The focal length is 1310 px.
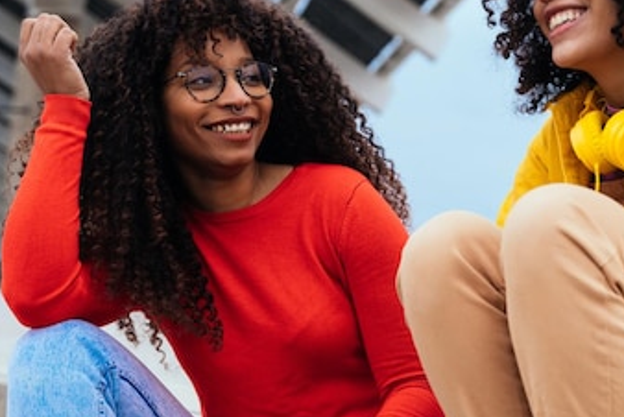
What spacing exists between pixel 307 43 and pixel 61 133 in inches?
20.6

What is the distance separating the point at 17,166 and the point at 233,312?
0.72 m

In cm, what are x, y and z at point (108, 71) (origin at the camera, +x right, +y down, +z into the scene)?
(-39, -26, 253)

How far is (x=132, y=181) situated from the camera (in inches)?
96.9

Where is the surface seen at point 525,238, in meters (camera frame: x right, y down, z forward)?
(0.29, 0.04, 1.75)

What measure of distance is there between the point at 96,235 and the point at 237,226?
0.26 metres

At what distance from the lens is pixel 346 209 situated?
2392mm

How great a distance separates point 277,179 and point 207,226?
16 cm

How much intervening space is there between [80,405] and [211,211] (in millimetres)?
516

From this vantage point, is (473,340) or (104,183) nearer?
(473,340)

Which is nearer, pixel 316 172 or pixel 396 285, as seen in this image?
pixel 396 285

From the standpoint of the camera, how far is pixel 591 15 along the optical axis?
2032 mm

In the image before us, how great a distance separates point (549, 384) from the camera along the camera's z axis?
68.7 inches

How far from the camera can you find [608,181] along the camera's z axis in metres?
2.12

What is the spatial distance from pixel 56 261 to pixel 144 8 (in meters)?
0.52

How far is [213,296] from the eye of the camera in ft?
7.93

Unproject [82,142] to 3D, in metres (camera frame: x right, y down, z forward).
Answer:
(-0.42, -0.12, 2.45)

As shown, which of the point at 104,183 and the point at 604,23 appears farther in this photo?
the point at 104,183

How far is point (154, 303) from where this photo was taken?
7.87 ft

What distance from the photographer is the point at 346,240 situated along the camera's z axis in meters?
2.36

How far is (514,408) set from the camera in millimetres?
1904
